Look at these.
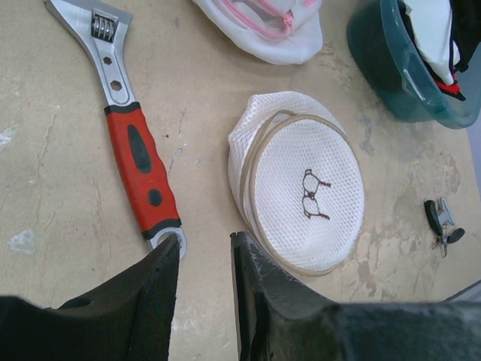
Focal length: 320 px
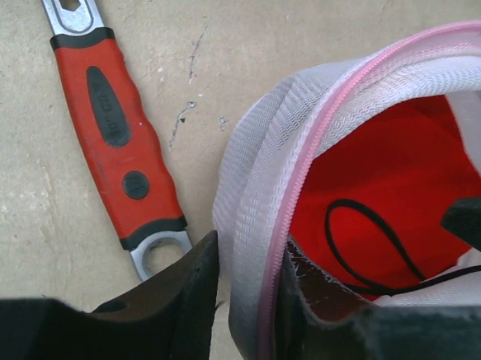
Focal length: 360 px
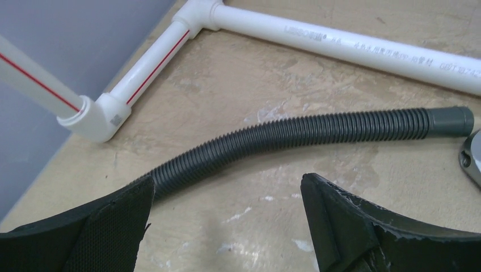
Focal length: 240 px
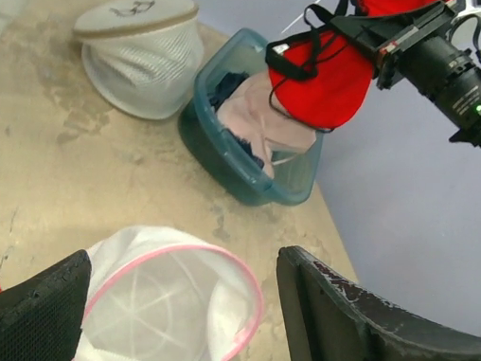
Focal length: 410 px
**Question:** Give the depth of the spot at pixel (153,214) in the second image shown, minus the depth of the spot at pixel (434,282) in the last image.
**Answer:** -579 mm

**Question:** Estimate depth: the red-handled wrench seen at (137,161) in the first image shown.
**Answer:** 250 mm

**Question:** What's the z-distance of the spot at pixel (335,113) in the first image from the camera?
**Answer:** 428 mm

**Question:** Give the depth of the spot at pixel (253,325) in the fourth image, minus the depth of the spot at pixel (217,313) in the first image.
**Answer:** 99 mm

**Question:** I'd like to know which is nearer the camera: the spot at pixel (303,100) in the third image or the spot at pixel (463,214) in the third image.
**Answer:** the spot at pixel (463,214) in the third image

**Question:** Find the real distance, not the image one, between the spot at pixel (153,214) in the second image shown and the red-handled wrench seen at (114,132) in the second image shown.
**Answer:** 44 mm

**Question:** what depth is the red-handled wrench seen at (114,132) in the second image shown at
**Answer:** 175 mm

